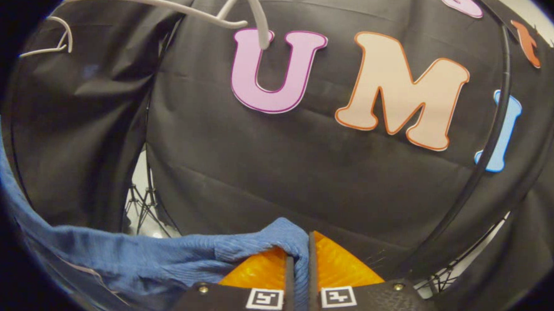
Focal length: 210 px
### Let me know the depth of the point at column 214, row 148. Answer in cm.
approx. 61.5 centimeters

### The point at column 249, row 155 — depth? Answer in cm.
approx. 58.4 centimeters

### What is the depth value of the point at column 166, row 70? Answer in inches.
approx. 24.6 inches

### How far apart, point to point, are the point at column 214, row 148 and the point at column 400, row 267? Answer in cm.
approx. 87.1 centimeters

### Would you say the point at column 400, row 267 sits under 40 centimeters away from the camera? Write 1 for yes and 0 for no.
0

